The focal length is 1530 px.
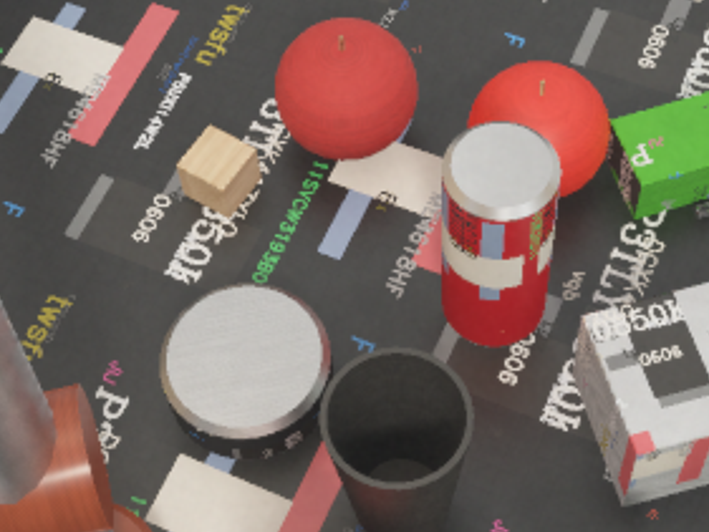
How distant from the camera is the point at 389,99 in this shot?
31.54 inches

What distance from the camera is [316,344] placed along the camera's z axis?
75.7 centimetres

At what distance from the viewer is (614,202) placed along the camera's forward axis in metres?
0.829

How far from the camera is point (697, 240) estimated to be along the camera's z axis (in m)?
0.815

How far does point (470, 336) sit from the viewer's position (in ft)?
2.568

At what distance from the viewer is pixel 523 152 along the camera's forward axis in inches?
27.10

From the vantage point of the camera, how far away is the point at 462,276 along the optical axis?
2.407 feet

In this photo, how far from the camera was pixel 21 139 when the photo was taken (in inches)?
34.20
